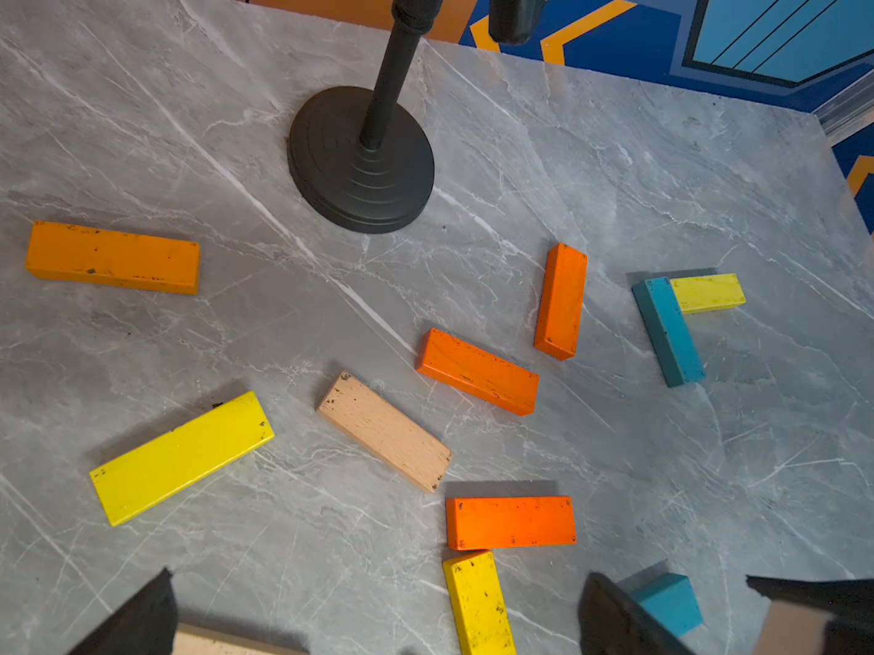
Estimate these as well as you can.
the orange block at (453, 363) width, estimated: 3.2 centimetres
